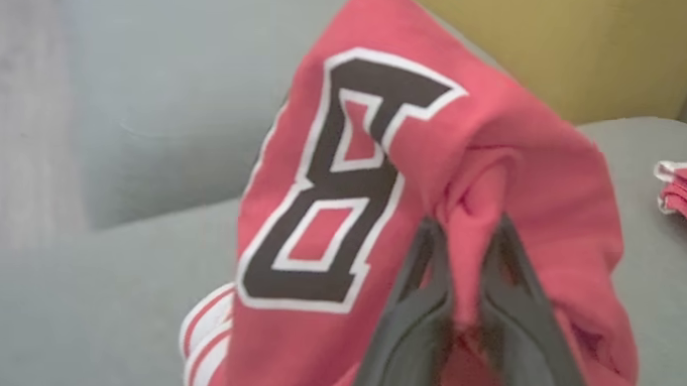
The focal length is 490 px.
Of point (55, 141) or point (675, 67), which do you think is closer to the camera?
point (675, 67)

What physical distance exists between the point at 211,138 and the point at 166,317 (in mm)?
275

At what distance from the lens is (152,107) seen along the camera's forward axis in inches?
22.27

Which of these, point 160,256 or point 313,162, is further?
point 160,256

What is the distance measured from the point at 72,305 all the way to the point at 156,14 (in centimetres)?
50.2

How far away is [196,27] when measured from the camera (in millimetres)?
679

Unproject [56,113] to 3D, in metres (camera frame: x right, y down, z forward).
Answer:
(-0.586, -0.168, 1.177)

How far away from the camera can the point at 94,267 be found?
1.154 ft

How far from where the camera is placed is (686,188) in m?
0.36

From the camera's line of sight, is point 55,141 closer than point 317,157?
No

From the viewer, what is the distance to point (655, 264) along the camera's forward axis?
1.125 ft

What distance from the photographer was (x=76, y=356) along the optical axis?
29.3cm

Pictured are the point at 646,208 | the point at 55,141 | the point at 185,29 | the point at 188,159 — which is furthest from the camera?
the point at 55,141

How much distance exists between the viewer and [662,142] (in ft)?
1.74

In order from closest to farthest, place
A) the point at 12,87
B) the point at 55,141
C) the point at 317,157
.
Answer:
the point at 317,157, the point at 55,141, the point at 12,87

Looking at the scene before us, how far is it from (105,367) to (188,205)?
11.06 inches

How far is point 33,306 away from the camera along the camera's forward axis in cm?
32.4

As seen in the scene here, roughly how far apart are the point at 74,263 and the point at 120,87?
0.30m

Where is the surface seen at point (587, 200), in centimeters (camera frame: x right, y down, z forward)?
(5.7, 0.2, 10.7)

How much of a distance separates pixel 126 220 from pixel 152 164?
2.67 inches

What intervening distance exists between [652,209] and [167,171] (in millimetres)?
474

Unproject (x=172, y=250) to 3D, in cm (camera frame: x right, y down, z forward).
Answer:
(-11.1, 3.8, 36.4)

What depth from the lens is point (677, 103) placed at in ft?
2.49
